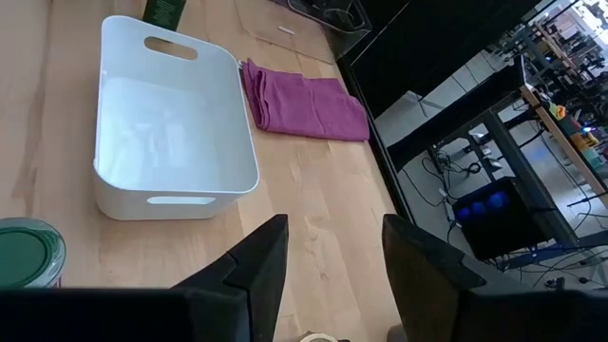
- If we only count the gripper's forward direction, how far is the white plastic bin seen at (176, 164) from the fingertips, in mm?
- 234 millimetres forward.
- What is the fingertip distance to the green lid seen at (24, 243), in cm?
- Roughly 16.7 centimetres.
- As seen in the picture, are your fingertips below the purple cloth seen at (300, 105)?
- Yep.
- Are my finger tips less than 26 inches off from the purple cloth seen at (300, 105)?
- Yep
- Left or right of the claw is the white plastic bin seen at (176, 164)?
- My answer: left.
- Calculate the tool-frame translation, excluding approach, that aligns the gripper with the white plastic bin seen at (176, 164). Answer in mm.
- Go 157 millimetres left and 59 millimetres down.
